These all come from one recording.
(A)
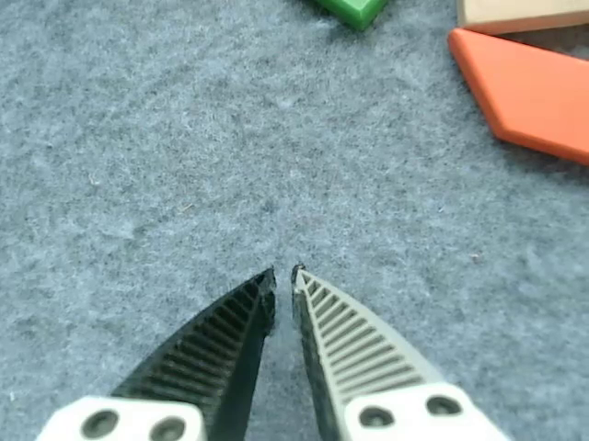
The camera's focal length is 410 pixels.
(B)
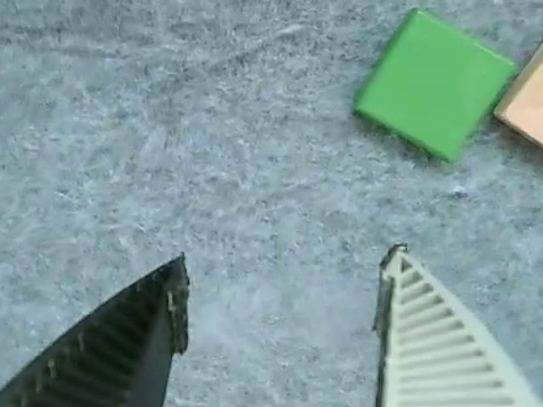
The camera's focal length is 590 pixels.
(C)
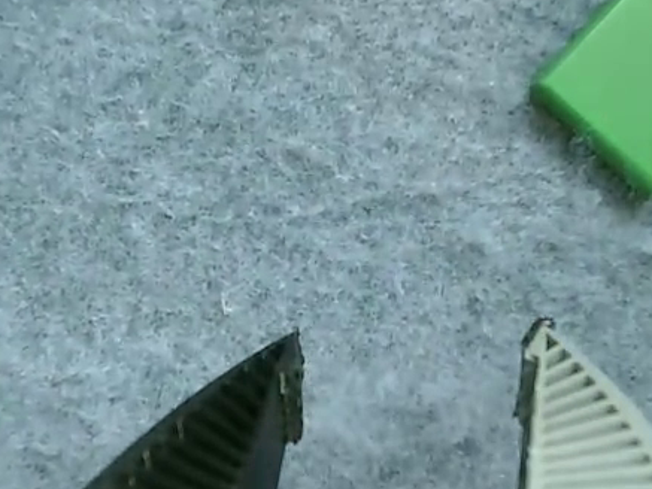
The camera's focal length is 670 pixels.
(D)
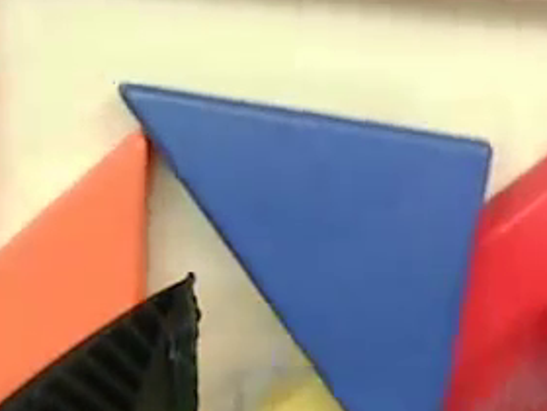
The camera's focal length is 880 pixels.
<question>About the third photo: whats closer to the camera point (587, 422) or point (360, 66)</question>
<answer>point (587, 422)</answer>
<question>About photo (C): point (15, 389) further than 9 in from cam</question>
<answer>No.</answer>
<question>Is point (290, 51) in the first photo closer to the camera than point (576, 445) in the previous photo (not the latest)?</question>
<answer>No.</answer>
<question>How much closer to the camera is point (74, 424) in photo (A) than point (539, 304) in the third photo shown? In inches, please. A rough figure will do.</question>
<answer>3</answer>
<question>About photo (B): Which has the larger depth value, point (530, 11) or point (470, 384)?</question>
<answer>point (530, 11)</answer>
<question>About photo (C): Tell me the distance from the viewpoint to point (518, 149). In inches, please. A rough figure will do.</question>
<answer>6</answer>
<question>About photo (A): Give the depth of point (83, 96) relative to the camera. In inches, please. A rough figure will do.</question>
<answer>6</answer>
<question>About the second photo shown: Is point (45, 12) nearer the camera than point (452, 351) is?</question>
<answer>No.</answer>
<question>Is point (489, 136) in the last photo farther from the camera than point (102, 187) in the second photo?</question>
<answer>No.</answer>
